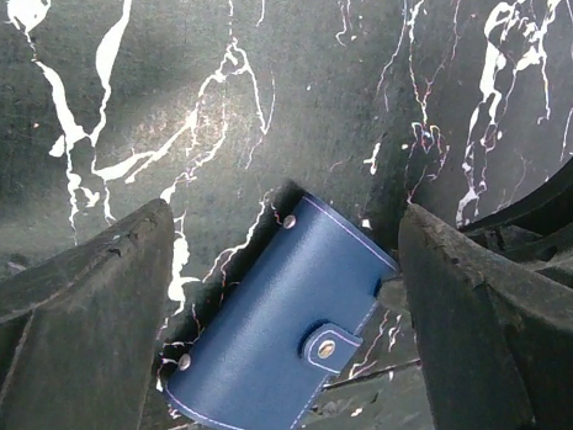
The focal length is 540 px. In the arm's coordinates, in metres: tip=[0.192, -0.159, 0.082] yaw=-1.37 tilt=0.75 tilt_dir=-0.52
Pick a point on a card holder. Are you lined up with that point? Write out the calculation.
Card holder: at (277, 343)
Where the gripper would land, going straight down: (191, 141)
Gap right in the image ~ 0.025 m
Gap up in the image ~ -0.090 m
Image right, in the arm's axes = (cos(yaw), sin(yaw)) = (cos(-1.37), sin(-1.37)) = (0.199, -0.980)
Image up, in the arm's axes = (-sin(yaw), cos(yaw)) = (0.980, 0.199)
Move = gap right * image right + gap up * image up = 0.025 * (0.199, -0.980) + (-0.090) * (0.980, 0.199) = (-0.083, -0.042) m
New position = tip + move = (0.192, -0.159) + (-0.083, -0.042) = (0.109, -0.201) m
Distance to move = sqrt((-0.083)**2 + (-0.042)**2) = 0.093 m
Lined up (within 0.02 m)? 0.093 >= 0.02, so no
